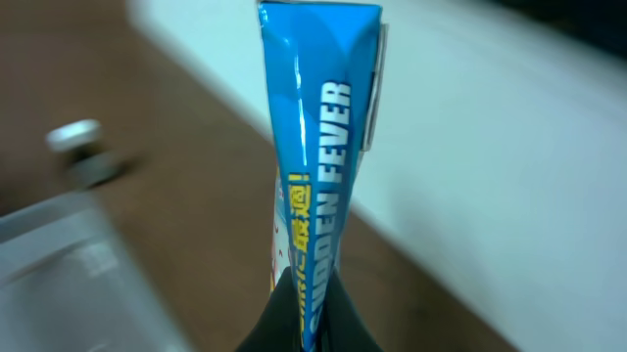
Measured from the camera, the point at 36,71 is 0.699 meters away.
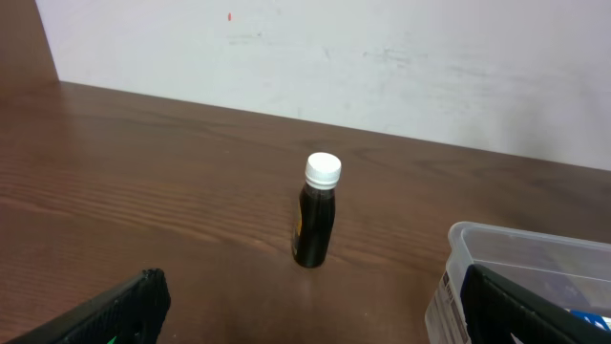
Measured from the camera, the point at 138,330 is 0.082 meters away.
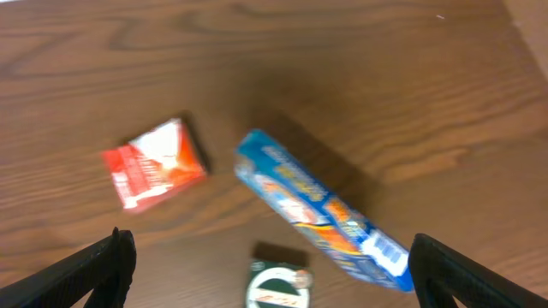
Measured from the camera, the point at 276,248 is 0.302 meters away.
